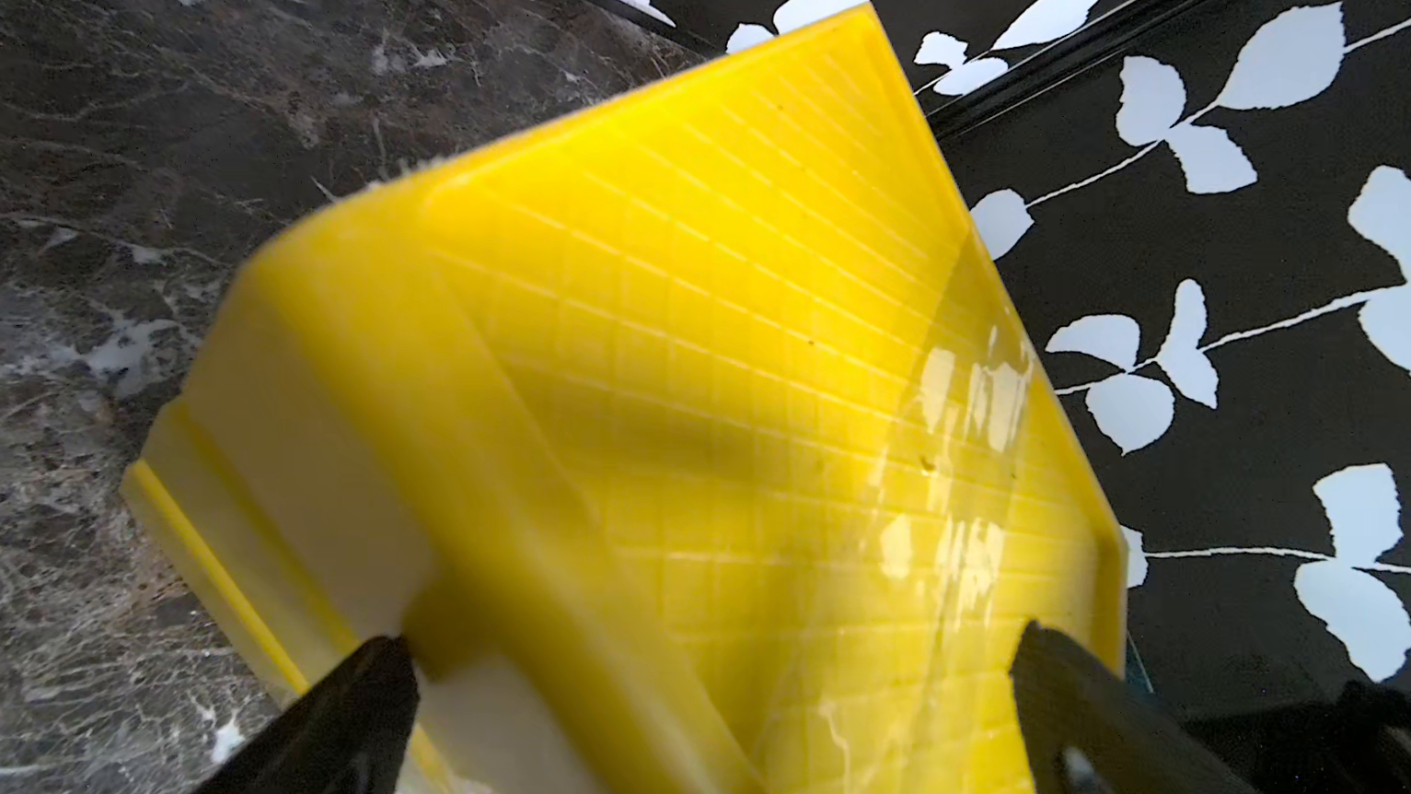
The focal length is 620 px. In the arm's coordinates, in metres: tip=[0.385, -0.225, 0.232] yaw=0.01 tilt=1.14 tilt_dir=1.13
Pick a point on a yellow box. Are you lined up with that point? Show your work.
Yellow box: pixel (730, 624)
Spot straight below the gripper: (311, 657)
Offset right in the picture ≈ 0.030 m
Offset up in the picture ≈ 0.006 m
Picture right, in the arm's axes = (cos(yaw), sin(yaw)) = (cos(0.01), sin(0.01)) = (1.000, 0.010)
Picture up, in the arm's axes = (-sin(yaw), cos(yaw)) = (-0.010, 1.000)
Move = offset right × picture right + offset up × picture up = 0.030 × (1.000, 0.010) + 0.006 × (-0.010, 1.000) = (0.030, 0.006) m
New position = tip + move = (0.385, -0.225) + (0.030, 0.006) = (0.415, -0.219) m
Length of the move = √(0.030² + 0.006²) = 0.031 m
Lined up (within 0.02 m)? 0.031 ≥ 0.02, so no
